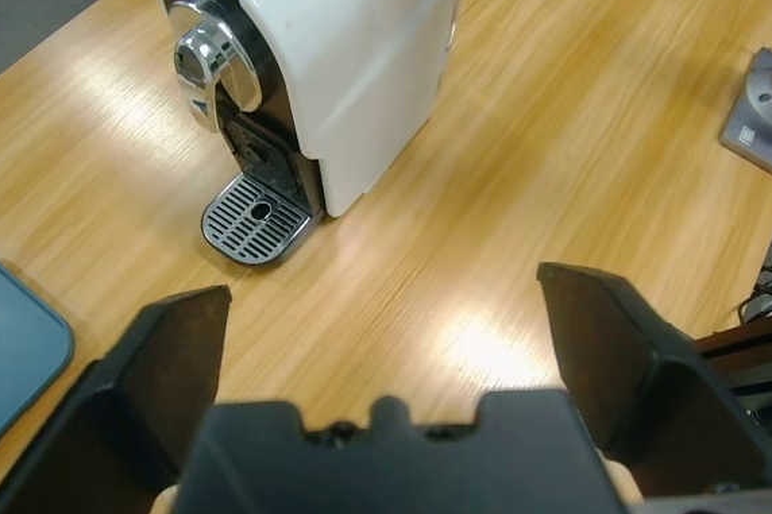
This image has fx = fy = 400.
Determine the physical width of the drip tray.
85 mm wide.
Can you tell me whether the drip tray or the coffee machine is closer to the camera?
The coffee machine is nearer the lens.
